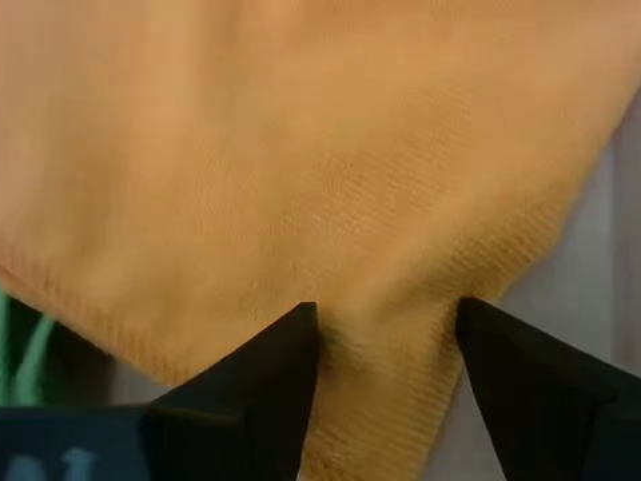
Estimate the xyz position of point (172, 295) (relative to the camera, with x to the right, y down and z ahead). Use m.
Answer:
(-0.039, 0.015, 0.116)

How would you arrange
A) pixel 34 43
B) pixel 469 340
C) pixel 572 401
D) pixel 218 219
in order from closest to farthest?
pixel 572 401, pixel 469 340, pixel 218 219, pixel 34 43

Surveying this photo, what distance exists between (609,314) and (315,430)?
74mm

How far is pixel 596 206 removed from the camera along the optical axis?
0.328ft

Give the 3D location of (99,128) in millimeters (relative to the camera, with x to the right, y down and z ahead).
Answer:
(-65, -33, 132)

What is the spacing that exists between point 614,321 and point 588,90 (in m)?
0.057

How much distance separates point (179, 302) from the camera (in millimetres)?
116

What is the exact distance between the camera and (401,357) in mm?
102

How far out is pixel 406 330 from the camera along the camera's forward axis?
0.104 m

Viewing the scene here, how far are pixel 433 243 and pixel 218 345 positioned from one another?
6.0 cm

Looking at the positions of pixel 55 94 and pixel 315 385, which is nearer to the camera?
pixel 315 385

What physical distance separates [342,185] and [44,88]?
0.098 m

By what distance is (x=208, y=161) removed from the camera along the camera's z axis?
0.122 meters

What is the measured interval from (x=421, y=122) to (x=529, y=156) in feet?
0.095

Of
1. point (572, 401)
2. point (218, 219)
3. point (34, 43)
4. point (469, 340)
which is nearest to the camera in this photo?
point (572, 401)

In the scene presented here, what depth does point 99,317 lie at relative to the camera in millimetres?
117

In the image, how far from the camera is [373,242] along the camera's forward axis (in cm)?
10.9

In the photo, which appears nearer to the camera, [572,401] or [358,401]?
[572,401]

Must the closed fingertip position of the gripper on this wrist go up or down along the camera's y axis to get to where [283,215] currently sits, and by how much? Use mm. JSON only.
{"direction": "up", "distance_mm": 27}

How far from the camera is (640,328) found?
9.4 centimetres

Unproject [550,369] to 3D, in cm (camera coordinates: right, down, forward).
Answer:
(3.6, 2.0, 6.6)

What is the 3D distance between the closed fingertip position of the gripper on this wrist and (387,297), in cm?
0.8

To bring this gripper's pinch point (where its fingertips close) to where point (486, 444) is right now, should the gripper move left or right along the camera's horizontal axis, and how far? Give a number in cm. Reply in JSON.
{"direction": "right", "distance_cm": 2.2}

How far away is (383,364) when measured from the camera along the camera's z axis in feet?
0.336

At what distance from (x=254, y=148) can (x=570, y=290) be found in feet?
0.291

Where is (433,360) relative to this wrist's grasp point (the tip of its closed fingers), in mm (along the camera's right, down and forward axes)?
(10, 9, -6)

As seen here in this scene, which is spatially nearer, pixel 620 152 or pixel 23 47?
pixel 620 152
